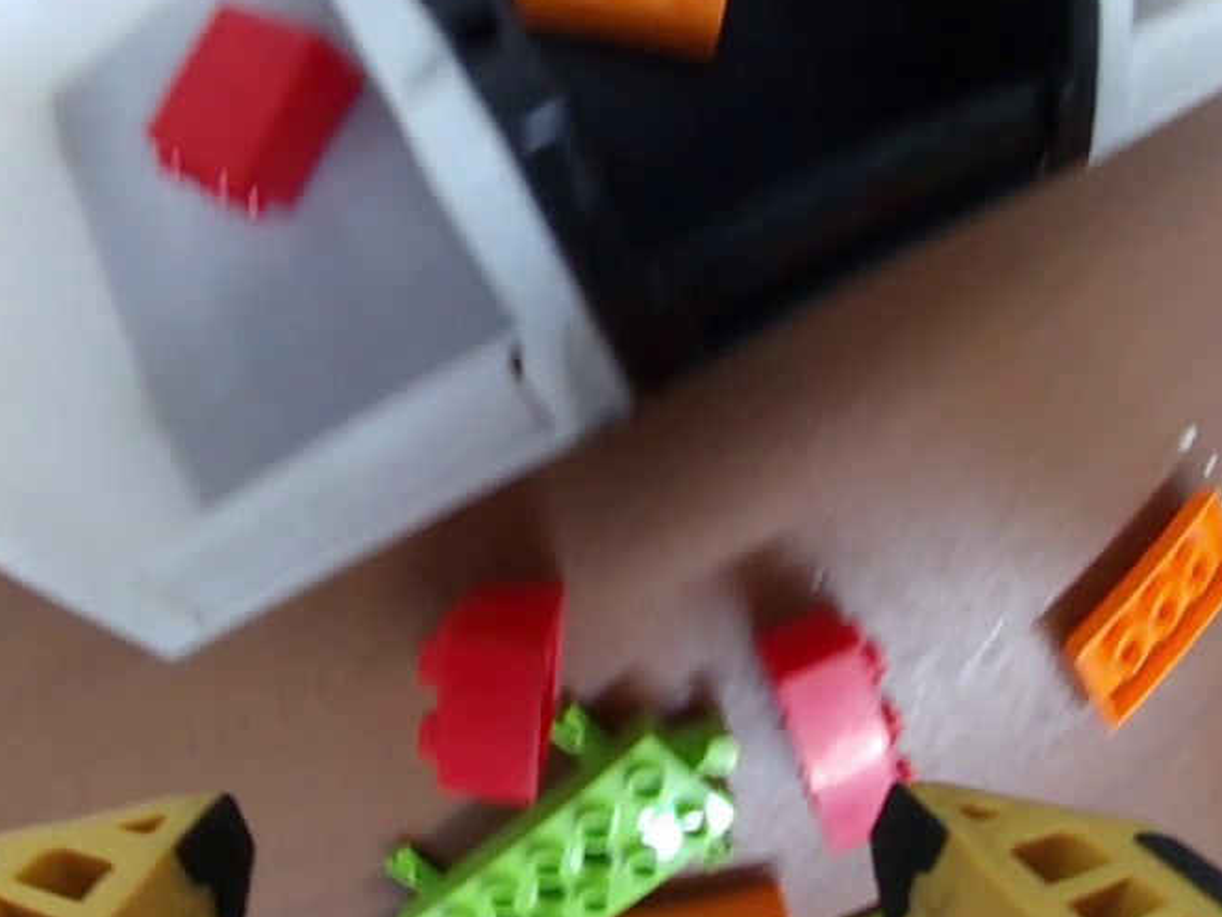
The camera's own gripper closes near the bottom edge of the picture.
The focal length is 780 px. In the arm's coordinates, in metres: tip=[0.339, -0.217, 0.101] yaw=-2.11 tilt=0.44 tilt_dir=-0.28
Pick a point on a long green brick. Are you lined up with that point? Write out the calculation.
Long green brick: pixel (565, 866)
Spot straight below the gripper: (596, 650)
Error right in the picture ≈ -0.005 m
Error up in the picture ≈ -0.050 m
Picture right, in the arm's axes = (cos(yaw), sin(yaw)) = (cos(-2.11), sin(-2.11)) = (-0.513, -0.858)
Picture up, in the arm's axes = (-sin(yaw), cos(yaw)) = (0.858, -0.513)
Move = error right × picture right + error up × picture up = -0.005 × (-0.513, -0.858) + (-0.050) × (0.858, -0.513) = (-0.040, 0.030) m
New position = tip + move = (0.339, -0.217) + (-0.040, 0.030) = (0.299, -0.187) m
Length of the move = √((-0.040)² + 0.030²) = 0.050 m
Lined up (within 0.02 m)? 0.050 ≥ 0.02, so no
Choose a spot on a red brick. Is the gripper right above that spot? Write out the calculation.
Red brick: pixel (495, 691)
Spot straight below the gripper: (596, 650)
Error right in the picture ≈ -0.016 m
Error up in the picture ≈ 0.006 m (measured in the arm's xy plane; from this camera angle, the point appears below the landing spot)
Picture right, in the arm's axes = (cos(yaw), sin(yaw)) = (cos(-2.11), sin(-2.11)) = (-0.513, -0.858)
Picture up, in the arm's axes = (-sin(yaw), cos(yaw)) = (0.858, -0.513)
Move = error right × picture right + error up × picture up = -0.016 × (-0.513, -0.858) + 0.006 × (0.858, -0.513) = (0.013, 0.011) m
New position = tip + move = (0.339, -0.217) + (0.013, 0.011) = (0.352, -0.206) m
Length of the move = √(0.013² + 0.011²) = 0.017 m
Lined up (within 0.02 m)? 0.017 < 0.02, so yes
